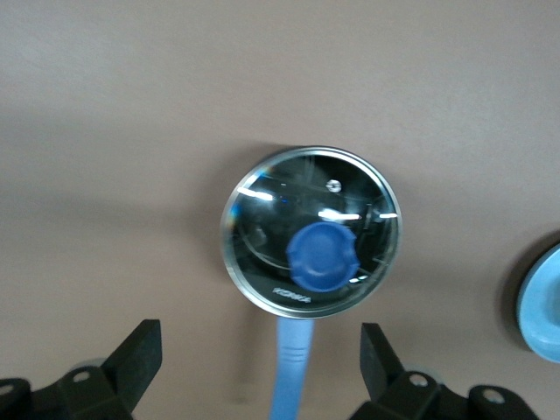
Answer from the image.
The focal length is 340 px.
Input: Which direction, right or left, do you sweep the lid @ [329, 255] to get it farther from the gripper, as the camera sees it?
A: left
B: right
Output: B: right
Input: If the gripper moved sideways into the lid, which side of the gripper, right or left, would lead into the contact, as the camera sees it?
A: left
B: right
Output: B: right
